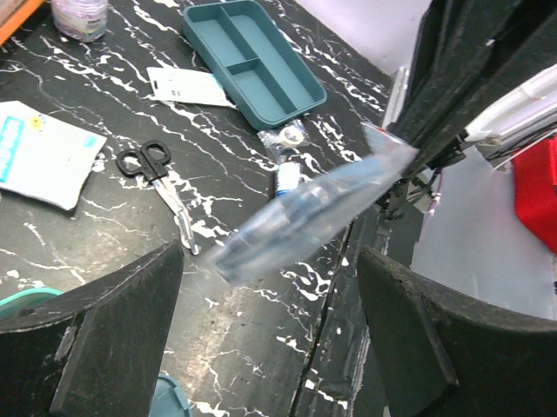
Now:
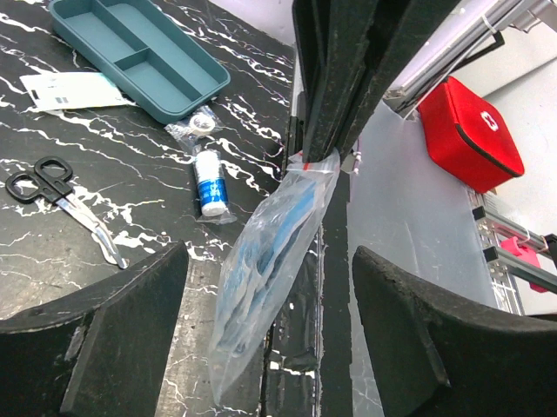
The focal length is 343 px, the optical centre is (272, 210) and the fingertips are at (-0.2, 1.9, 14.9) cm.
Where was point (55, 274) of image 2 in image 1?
[138, 244]
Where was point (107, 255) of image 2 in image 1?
[183, 239]
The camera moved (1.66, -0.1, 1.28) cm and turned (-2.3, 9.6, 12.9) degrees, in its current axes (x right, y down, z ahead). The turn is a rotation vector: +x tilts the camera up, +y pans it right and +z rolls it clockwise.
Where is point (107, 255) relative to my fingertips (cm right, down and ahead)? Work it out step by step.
Same point in image 1: (183, 239)
Lens distortion: small, but there's too little parallax to triangulate reliably
Estimated depth ≈ 34.8 cm
Right of the camera ≈ -16.9 cm
Down from the camera ≈ 4.6 cm
Offset = (right, down, depth) - fingertips = (-16.9, 4.6, 34.8) - (-0.2, 1.9, 14.9) = (-16.7, 2.7, 19.9) cm
Is that point where the fingertips would close? no
